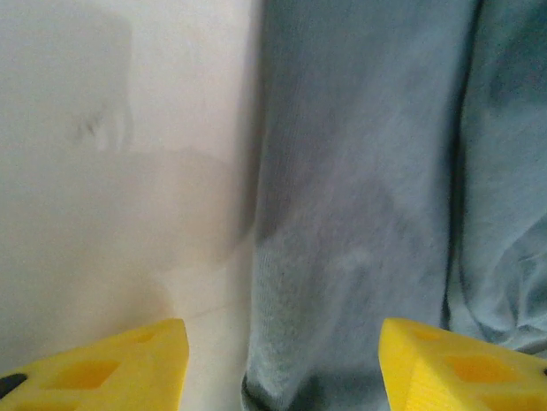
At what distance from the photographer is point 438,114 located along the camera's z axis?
4.74 inches

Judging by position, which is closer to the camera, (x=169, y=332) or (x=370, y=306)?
(x=169, y=332)

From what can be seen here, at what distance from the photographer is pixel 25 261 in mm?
73

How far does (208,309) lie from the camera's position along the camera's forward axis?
0.332ft

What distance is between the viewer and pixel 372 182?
11.2cm

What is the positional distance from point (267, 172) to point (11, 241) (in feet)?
0.189

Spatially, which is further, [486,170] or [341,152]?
[486,170]

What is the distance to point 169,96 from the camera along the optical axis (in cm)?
7.7

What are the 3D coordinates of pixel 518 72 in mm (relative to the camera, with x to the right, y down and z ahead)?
(82, -45, 114)

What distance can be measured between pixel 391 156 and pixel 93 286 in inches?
3.70

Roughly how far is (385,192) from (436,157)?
2.8 cm

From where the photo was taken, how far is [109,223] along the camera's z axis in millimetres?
79

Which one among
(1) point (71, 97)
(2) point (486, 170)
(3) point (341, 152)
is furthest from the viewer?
(2) point (486, 170)

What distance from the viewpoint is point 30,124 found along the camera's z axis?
66 millimetres

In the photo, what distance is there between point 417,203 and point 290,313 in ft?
0.203

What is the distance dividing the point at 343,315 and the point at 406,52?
8.9 cm

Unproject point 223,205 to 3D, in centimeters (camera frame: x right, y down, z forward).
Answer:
(-1.3, 0.0, 9.2)

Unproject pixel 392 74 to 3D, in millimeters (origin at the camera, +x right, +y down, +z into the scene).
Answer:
(36, -39, 103)

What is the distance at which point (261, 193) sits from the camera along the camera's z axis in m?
0.092

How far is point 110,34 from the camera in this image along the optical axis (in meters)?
0.068

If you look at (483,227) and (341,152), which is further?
(483,227)

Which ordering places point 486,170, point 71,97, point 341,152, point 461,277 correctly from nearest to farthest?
point 71,97 < point 341,152 < point 486,170 < point 461,277

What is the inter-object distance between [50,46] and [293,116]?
0.053 m
